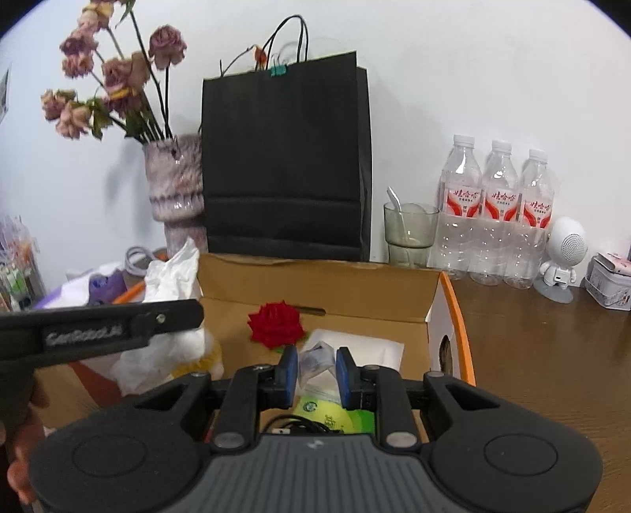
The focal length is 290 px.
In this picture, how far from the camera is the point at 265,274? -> 35.8 centimetres
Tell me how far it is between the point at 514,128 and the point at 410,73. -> 18.6 centimetres
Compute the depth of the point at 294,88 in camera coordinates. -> 32.9 centimetres
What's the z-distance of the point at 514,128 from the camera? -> 33.5 centimetres
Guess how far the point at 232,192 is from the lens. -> 41.9 centimetres
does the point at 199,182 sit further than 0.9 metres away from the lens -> nope
